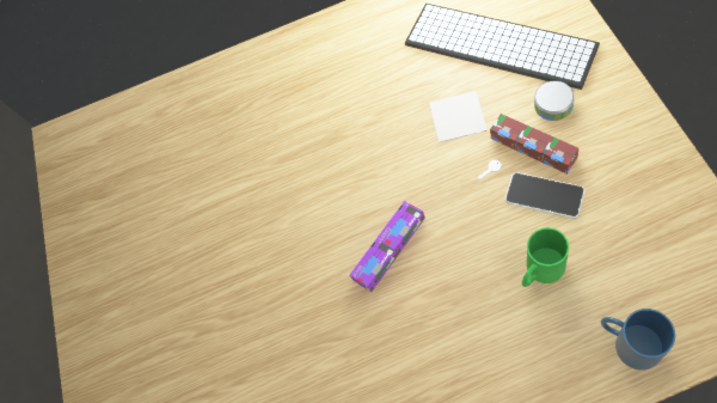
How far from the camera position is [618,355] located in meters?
1.09

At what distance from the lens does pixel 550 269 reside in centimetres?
111.1

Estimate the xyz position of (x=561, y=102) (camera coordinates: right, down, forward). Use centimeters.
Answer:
(43.2, -21.2, 130.9)

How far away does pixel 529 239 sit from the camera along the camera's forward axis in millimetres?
1126

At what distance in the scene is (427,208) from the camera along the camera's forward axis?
4.303 ft

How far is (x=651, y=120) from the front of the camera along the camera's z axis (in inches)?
50.33

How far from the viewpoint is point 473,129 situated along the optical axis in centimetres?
136.6

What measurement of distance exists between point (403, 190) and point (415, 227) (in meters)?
0.10

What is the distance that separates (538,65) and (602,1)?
1385 mm

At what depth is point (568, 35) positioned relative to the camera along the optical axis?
1.41 m

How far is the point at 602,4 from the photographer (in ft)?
8.27

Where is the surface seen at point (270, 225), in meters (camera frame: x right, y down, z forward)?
(-0.186, 0.052, 1.383)

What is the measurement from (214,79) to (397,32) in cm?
46.6

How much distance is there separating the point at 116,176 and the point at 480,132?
85.4cm

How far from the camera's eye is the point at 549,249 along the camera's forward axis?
3.949ft

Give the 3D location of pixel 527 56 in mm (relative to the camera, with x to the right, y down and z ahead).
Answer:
(385, -329, 1407)
